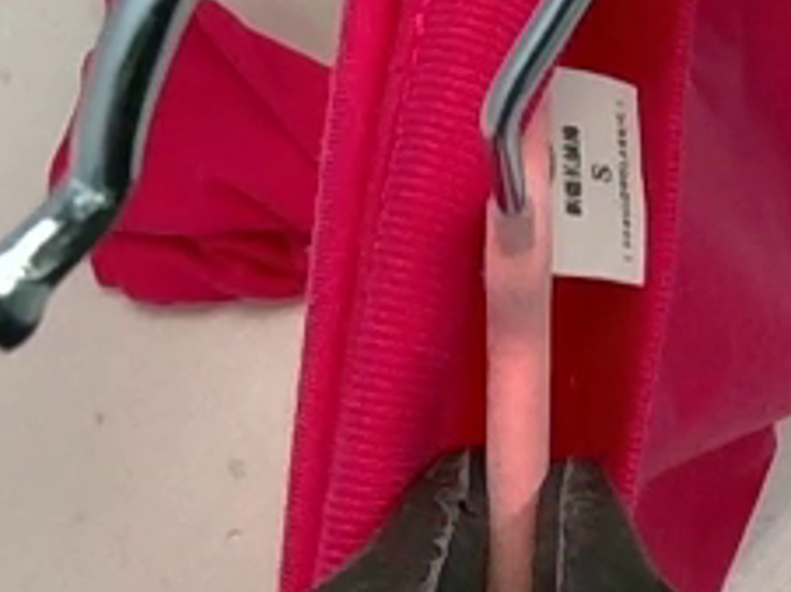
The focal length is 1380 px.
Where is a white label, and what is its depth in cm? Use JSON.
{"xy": [600, 145], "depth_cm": 15.1}
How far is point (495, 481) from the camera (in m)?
0.133
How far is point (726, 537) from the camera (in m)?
0.418
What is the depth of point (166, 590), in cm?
41.2
